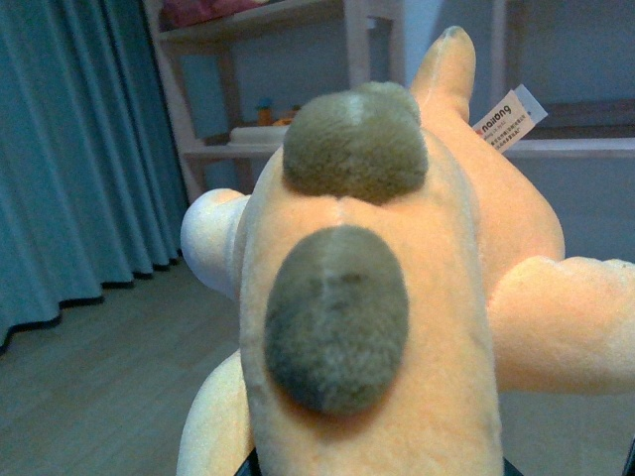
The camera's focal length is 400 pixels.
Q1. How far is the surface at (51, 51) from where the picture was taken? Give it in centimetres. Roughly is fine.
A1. 123

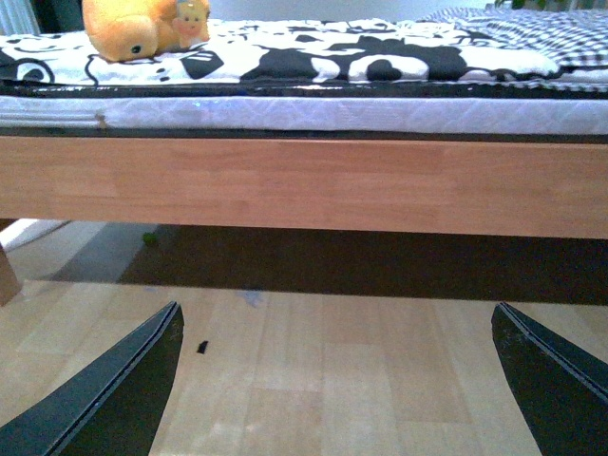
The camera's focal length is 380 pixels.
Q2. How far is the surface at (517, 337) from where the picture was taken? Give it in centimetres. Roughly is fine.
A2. 9

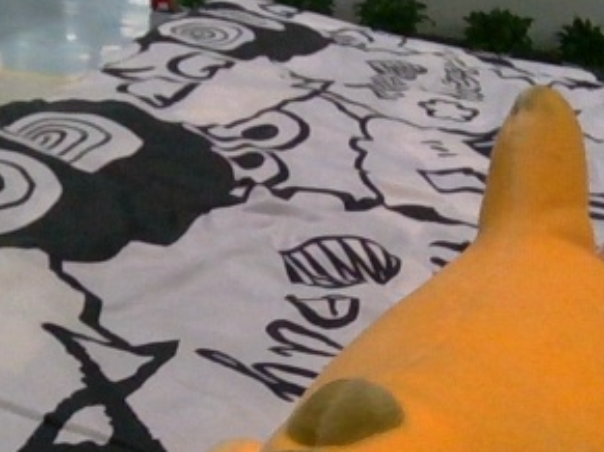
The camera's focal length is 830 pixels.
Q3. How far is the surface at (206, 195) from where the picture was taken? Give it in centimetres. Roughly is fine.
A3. 58

